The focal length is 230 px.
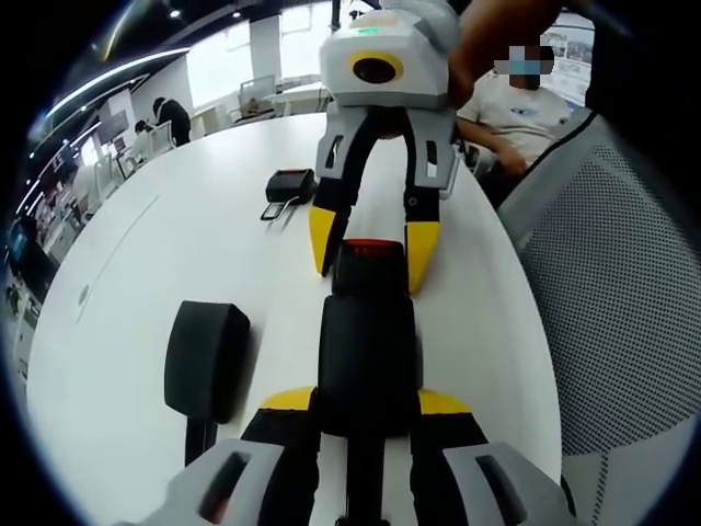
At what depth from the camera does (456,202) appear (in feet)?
0.79

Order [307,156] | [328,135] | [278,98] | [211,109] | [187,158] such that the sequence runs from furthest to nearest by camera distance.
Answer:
[211,109] → [278,98] → [187,158] → [307,156] → [328,135]

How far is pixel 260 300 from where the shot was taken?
0.16 m

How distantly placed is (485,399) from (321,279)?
5.56 inches

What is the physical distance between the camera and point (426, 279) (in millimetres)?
171

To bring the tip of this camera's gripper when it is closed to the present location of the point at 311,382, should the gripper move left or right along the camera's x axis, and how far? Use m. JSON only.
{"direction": "left", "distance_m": 0.033}

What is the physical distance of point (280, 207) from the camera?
0.741ft

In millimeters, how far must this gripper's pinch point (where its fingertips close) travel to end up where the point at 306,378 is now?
38

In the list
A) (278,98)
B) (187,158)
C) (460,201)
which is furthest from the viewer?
(278,98)

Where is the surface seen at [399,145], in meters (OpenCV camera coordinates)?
(0.067, -0.241, 0.356)

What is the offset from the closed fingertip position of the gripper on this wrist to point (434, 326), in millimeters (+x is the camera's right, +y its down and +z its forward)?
(45, -29, 32)

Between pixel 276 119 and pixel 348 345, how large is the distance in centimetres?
74.3

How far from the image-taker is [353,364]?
101mm

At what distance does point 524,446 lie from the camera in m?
0.09

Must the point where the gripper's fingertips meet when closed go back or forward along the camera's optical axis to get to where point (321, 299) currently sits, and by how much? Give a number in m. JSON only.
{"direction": "forward", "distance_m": 0.045}

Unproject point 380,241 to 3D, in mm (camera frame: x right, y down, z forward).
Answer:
(13, -27, 154)

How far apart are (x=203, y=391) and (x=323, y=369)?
71 mm

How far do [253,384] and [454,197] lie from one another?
0.887ft

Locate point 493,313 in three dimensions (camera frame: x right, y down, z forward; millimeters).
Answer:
(99, 24, 152)

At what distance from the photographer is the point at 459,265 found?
0.592 feet

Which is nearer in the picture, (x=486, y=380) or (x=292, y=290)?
(x=486, y=380)

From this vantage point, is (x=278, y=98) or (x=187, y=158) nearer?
(x=187, y=158)

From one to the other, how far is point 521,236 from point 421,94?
0.617 feet

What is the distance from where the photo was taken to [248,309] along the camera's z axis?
0.15m

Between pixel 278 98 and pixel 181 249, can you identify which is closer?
pixel 181 249

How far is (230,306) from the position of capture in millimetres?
122

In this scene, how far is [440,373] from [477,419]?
39 millimetres
